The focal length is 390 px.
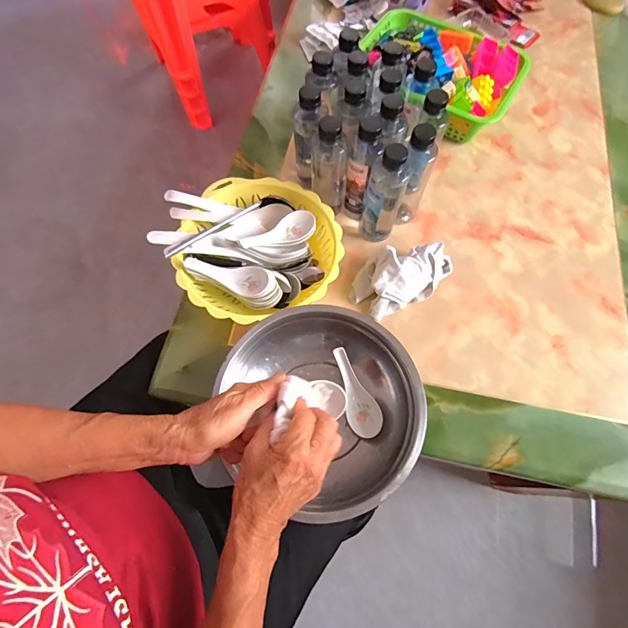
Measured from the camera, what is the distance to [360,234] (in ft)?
2.173

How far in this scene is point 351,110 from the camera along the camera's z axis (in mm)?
594

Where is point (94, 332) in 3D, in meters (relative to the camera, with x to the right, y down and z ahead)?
(-0.646, 0.053, 1.146)

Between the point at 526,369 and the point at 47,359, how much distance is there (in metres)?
1.206

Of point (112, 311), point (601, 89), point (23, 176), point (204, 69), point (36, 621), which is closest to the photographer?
point (36, 621)

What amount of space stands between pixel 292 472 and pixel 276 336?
25.2 cm

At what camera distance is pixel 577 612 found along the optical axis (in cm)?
85.9

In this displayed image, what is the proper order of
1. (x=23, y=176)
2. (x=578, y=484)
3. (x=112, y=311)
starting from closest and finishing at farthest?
(x=578, y=484) < (x=112, y=311) < (x=23, y=176)

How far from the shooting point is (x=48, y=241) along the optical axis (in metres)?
1.299

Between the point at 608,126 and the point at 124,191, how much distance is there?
132.0cm

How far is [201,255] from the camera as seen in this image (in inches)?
23.02

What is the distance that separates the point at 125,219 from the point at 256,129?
2.257 feet

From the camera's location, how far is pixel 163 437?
33.2 centimetres

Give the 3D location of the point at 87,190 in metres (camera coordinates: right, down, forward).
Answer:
(-0.809, -0.440, 1.392)

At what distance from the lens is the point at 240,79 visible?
183.5 cm

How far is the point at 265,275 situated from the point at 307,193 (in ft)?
0.516

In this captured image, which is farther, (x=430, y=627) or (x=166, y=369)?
(x=430, y=627)

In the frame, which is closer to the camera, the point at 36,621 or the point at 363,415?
the point at 36,621

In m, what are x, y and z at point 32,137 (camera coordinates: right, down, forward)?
(-1.074, -0.671, 1.484)

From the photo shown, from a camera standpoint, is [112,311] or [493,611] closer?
[493,611]

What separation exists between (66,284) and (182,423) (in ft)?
3.669

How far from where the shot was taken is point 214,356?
58.5 cm

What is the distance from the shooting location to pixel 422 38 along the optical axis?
0.761 metres
